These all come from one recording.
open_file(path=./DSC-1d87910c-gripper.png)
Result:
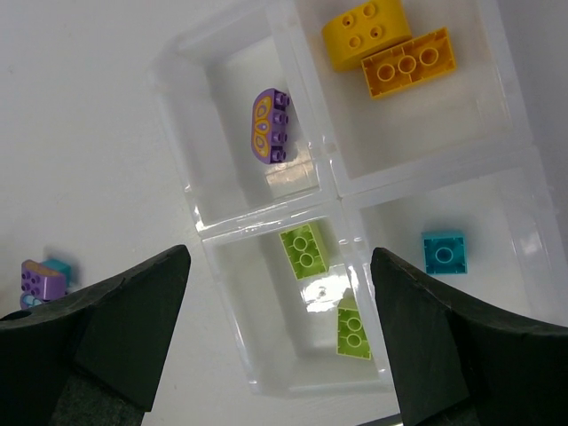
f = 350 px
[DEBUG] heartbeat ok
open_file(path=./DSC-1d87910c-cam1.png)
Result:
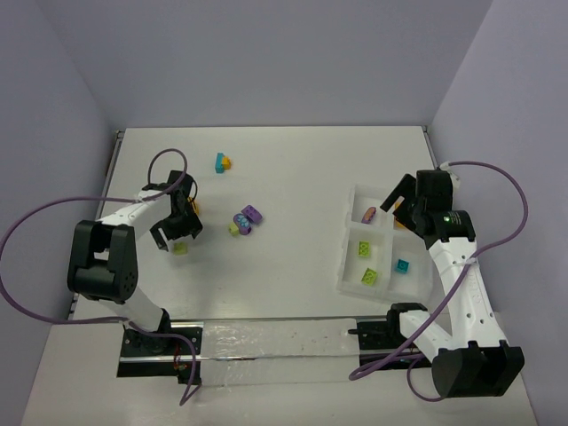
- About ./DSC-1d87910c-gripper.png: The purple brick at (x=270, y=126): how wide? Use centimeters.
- 3.1 cm.
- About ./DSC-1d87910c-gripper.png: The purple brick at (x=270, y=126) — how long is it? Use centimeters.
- 6.1 cm.
